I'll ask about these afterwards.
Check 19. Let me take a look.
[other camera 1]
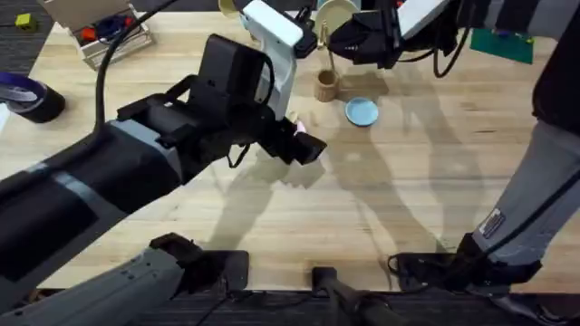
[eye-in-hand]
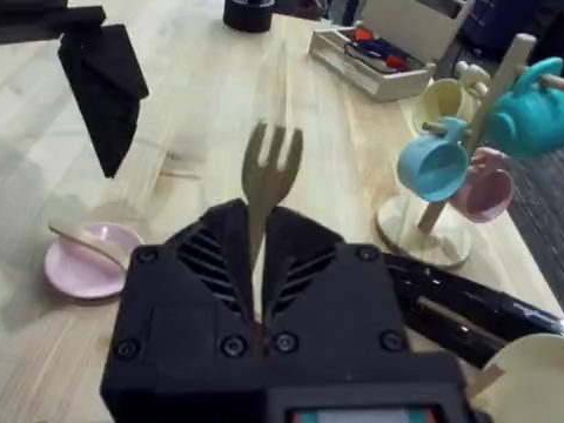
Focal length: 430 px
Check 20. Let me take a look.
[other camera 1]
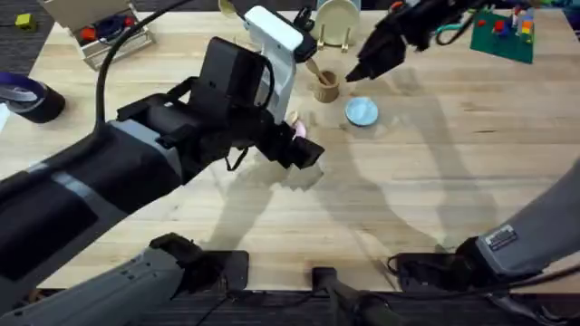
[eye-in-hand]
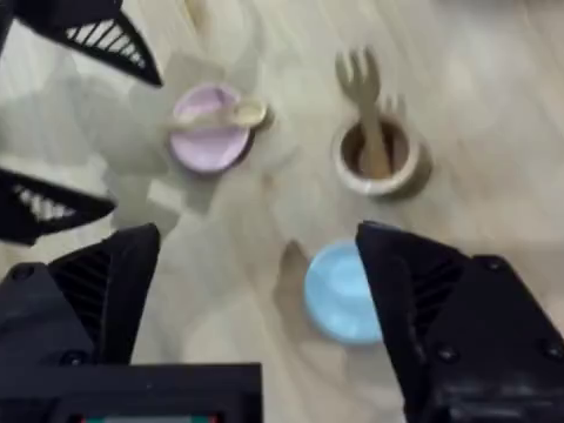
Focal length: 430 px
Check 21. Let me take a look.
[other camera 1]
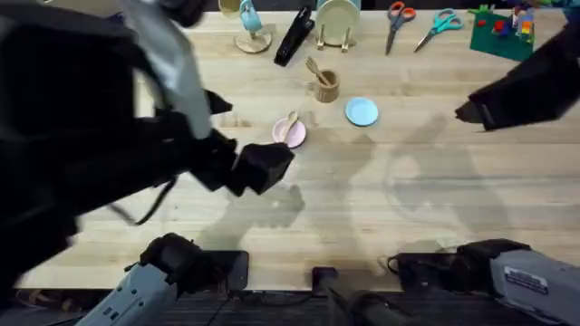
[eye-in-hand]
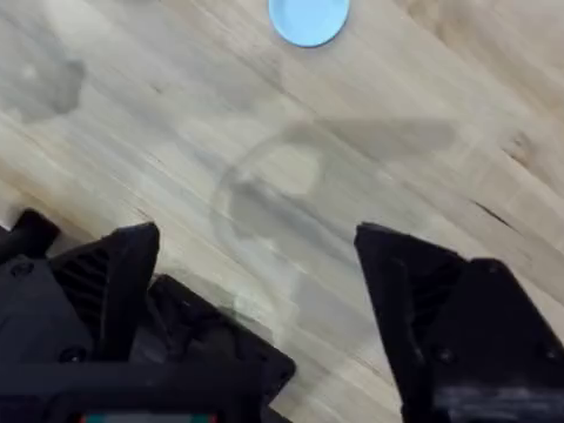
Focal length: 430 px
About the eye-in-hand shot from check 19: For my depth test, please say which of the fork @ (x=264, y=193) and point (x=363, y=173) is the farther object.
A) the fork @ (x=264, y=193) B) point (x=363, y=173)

B

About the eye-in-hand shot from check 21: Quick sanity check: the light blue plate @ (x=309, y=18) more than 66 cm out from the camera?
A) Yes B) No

B

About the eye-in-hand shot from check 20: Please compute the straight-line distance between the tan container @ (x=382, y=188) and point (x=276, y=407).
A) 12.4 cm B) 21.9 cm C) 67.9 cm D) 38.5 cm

B

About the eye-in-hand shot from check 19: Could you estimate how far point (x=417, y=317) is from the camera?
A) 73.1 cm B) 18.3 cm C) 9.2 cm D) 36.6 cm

D

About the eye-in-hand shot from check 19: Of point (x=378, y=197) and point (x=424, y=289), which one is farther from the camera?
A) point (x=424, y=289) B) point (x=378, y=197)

B

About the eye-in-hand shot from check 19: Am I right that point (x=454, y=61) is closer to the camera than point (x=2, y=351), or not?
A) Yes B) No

B

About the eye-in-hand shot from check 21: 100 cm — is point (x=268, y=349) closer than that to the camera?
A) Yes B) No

A

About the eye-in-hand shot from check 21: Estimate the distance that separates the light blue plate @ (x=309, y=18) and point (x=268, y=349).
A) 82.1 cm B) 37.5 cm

B

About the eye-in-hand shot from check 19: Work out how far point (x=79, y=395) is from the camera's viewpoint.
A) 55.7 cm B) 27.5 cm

B

